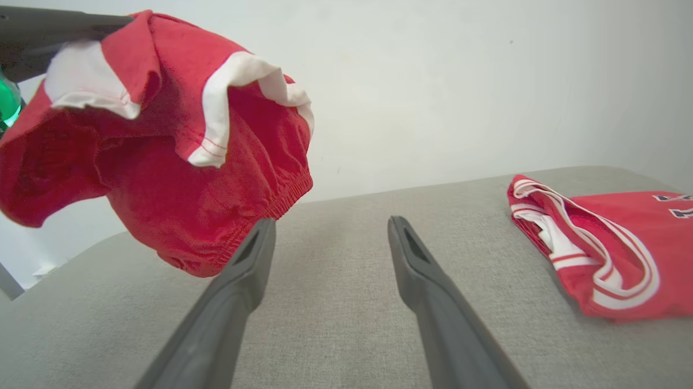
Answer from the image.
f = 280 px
the jersey near (607, 249) distance to camera: 21.3cm.
the spot at (432, 209) distance to camera: 39.6cm.
the spot at (323, 298) distance to camera: 27.6cm.
